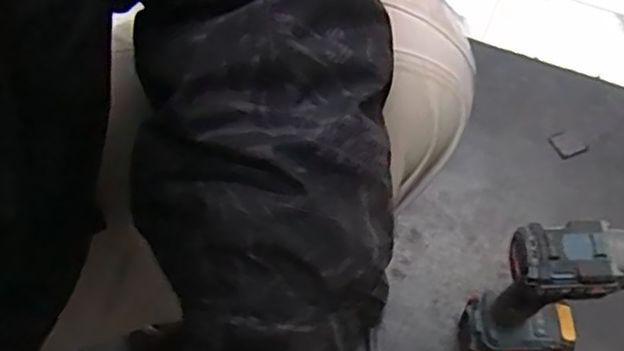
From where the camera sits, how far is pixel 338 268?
0.899 ft

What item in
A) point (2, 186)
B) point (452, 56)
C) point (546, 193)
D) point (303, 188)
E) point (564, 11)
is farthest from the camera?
point (564, 11)

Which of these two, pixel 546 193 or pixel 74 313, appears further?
pixel 546 193

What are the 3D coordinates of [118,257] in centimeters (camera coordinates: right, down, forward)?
(-13.0, 5.7, 46.3)

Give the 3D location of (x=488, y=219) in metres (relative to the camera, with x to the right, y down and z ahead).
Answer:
(0.238, 0.060, 0.865)

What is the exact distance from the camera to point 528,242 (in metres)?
0.563

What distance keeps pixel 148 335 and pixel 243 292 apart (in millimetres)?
505

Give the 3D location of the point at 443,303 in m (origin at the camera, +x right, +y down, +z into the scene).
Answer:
(0.166, 0.161, 0.806)

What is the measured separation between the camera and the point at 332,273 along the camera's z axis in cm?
27.3

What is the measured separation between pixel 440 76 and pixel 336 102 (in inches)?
3.69

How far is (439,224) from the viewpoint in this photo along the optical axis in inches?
34.09

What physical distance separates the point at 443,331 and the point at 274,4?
1.961ft

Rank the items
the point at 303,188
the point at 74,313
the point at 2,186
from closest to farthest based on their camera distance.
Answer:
1. the point at 2,186
2. the point at 303,188
3. the point at 74,313

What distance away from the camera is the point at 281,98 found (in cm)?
28.9

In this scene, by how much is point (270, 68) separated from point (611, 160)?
76.3cm

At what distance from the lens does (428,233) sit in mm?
860

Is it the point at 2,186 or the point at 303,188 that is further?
the point at 303,188

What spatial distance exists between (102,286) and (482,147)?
1.976 ft

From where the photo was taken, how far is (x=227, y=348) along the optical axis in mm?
274

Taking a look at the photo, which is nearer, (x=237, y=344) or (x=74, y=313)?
(x=237, y=344)

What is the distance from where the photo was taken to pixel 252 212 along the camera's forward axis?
0.273m

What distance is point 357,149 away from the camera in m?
0.289

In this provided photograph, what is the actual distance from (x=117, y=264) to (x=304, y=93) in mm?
240
